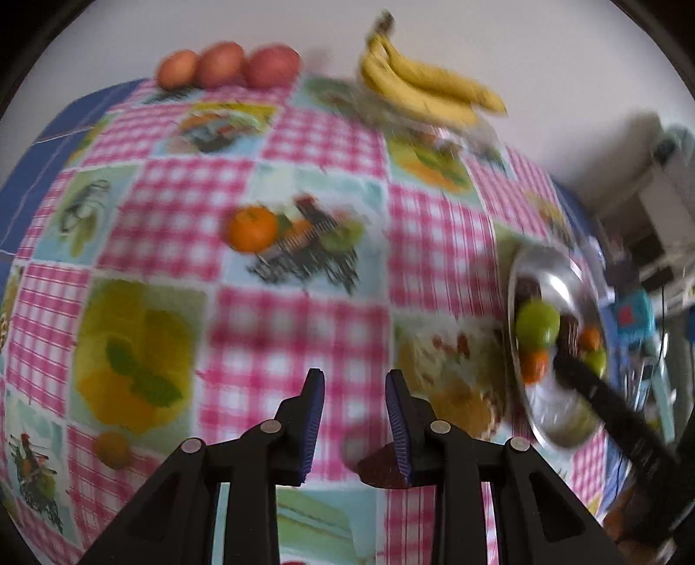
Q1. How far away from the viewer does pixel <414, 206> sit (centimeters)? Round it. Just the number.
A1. 23

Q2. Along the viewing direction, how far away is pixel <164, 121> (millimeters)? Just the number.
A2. 195

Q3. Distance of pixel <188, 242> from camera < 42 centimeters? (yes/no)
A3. Yes.

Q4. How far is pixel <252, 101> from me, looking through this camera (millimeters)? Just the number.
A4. 240

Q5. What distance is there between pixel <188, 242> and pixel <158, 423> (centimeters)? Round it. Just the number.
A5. 13

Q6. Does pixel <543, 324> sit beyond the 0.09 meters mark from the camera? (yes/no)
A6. Yes.

